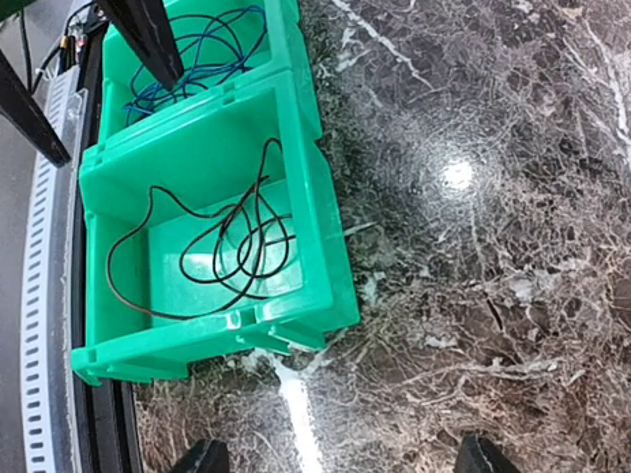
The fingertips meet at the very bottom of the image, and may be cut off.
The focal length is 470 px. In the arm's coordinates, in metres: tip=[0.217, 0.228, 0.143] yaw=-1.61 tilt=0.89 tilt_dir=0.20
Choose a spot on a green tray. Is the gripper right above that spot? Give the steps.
Green tray: at (199, 153)
Where the gripper would land: (420, 437)
Error right in the picture ~ -0.106 m
Error up in the picture ~ 0.148 m
Picture right, in the arm's axes = (cos(yaw), sin(yaw)) = (cos(-1.61), sin(-1.61)) = (-0.039, -0.999)
Picture up, in the arm's axes = (-sin(yaw), cos(yaw)) = (0.999, -0.039)
Move = error right * picture right + error up * picture up = -0.106 * (-0.039, -0.999) + 0.148 * (0.999, -0.039) = (0.152, 0.100) m
Target = tip + move = (0.217, 0.228) + (0.152, 0.100) = (0.369, 0.328) m
Length of the move = sqrt(0.152**2 + 0.100**2) = 0.182 m
Lined up (within 0.02 m)? 0.182 >= 0.02, so no
